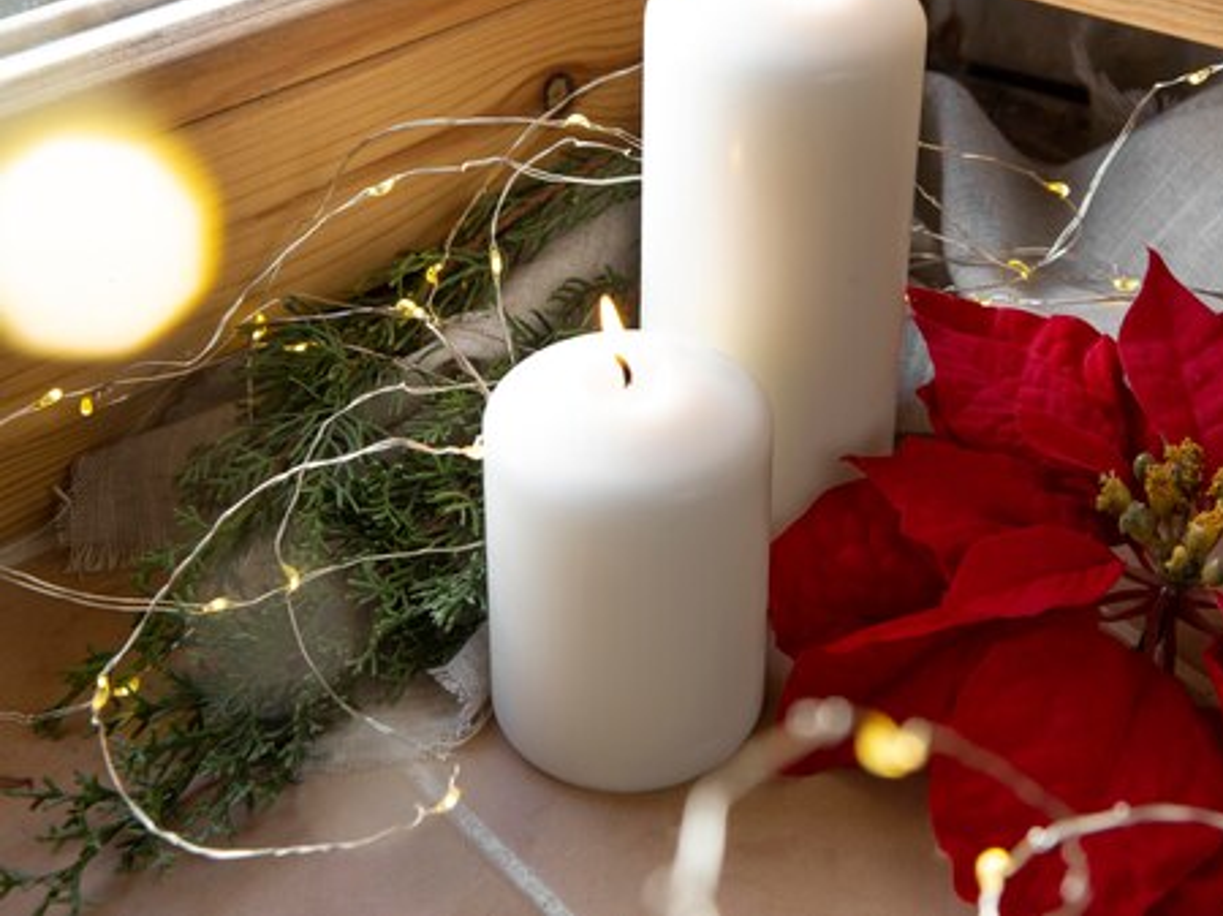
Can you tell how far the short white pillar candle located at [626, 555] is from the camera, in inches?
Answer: 28.4
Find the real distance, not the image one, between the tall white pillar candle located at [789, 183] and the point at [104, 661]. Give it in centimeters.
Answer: 20.5
